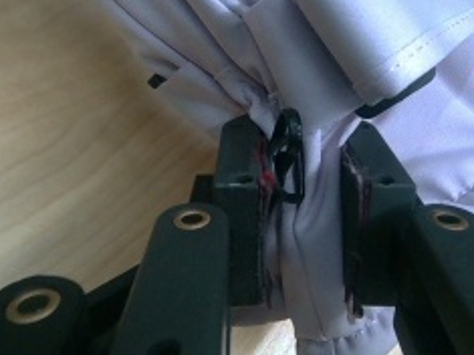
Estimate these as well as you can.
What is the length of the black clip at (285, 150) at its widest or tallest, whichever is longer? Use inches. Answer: 0.7 inches
